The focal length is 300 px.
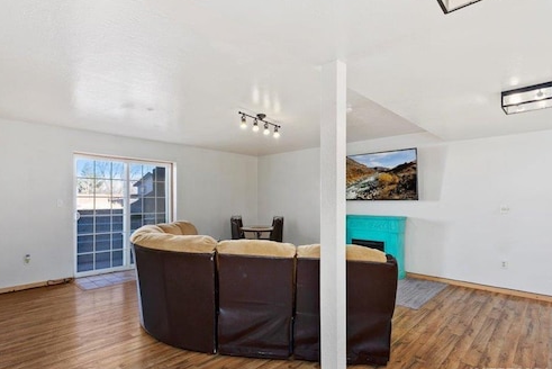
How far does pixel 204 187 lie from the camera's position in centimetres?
669

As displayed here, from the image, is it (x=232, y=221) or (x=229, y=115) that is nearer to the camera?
(x=229, y=115)

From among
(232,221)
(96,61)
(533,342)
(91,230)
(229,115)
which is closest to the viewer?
(96,61)

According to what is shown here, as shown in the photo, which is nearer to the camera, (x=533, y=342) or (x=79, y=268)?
(x=533, y=342)

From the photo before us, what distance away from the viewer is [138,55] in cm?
234

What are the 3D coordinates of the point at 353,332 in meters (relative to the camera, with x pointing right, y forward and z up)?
(0.62, 2.50, -1.21)

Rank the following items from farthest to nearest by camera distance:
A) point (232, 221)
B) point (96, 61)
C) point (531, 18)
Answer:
1. point (232, 221)
2. point (96, 61)
3. point (531, 18)

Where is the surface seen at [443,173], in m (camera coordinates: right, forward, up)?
(2.73, 5.31, 0.16)

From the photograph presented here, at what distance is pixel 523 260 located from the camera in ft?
15.2

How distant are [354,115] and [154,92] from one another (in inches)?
103

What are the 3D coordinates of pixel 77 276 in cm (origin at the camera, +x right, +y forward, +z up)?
(-335, 476, -154)

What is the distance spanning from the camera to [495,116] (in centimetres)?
390

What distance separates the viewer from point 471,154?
5.11m

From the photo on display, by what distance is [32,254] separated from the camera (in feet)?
13.8

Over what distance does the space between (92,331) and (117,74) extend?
100 inches

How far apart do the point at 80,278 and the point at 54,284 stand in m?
0.40

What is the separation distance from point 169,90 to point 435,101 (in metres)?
2.77

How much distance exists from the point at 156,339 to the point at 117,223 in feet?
10.6

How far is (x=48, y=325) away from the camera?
2977 millimetres

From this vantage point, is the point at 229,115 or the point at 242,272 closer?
the point at 242,272

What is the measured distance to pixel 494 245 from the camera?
15.9ft

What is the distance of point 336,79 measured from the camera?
2.27 meters

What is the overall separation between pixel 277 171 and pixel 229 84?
458cm
